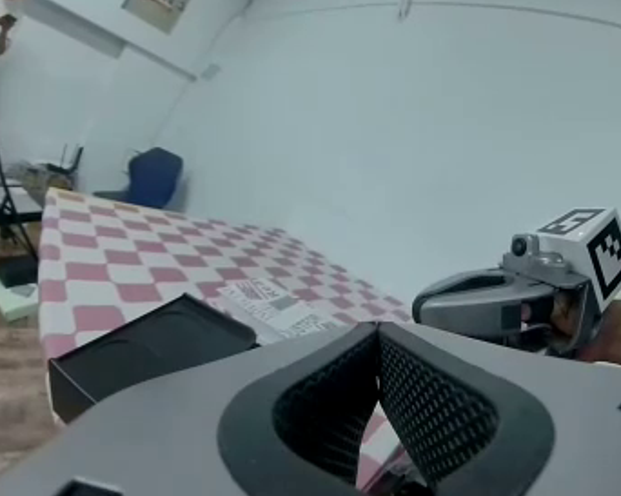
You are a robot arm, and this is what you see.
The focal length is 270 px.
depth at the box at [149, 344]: 33.7cm.
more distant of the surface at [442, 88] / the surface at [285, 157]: The surface at [285, 157].
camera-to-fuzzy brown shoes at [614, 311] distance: Not in view.
